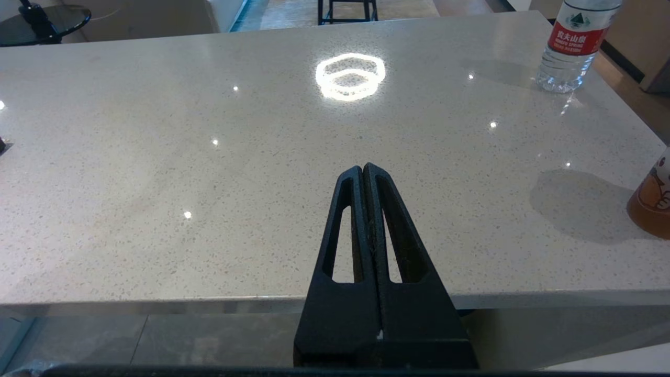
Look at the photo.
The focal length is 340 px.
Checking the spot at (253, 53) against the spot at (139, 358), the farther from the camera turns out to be the spot at (139, 358).
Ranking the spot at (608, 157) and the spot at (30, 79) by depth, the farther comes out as the spot at (30, 79).
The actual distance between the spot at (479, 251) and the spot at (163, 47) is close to 700 millimetres.
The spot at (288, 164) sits 426 millimetres from the camera.
